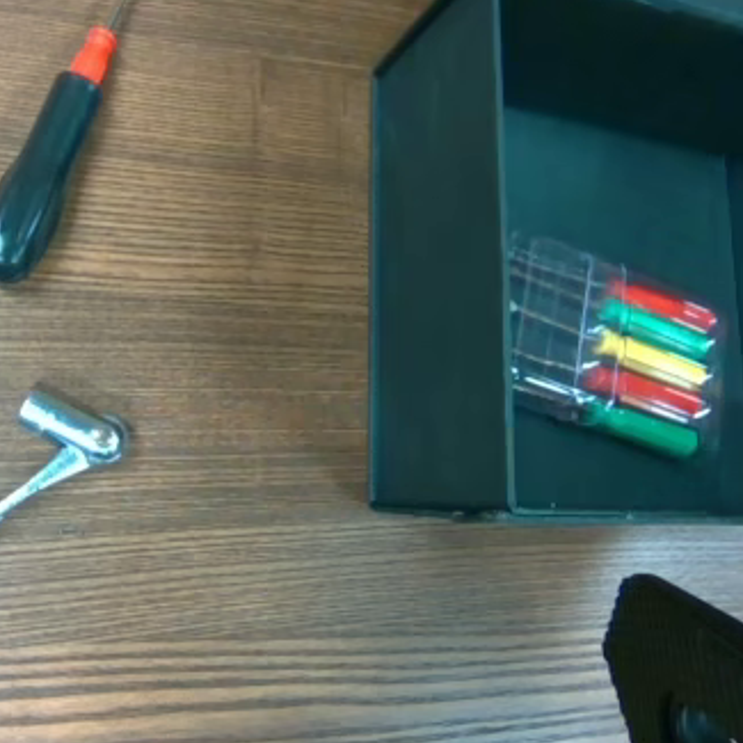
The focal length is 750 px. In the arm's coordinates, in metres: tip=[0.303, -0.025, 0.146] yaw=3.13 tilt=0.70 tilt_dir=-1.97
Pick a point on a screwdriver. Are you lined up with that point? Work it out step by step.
Screwdriver: pixel (26, 204)
Going straight down, the gripper lands at: (118, 533)
Offset right in the image ≈ -0.036 m
Offset up in the image ≈ 0.103 m
Image right, in the arm's axes = (cos(yaw), sin(yaw)) = (cos(3.13), sin(3.13)) = (-1.000, 0.012)
Image up, in the arm's axes = (-sin(yaw), cos(yaw)) = (-0.012, -1.000)
Move = offset right * image right + offset up * image up = -0.036 * (-1.000, 0.012) + 0.103 * (-0.012, -1.000) = (0.035, -0.103) m
Target = tip + move = (0.303, -0.025) + (0.035, -0.103) = (0.338, -0.128) m
Distance to move = sqrt(0.035^2 + (-0.103)^2) = 0.109 m
Lined up (within 0.02 m)? 0.109 >= 0.02, so no
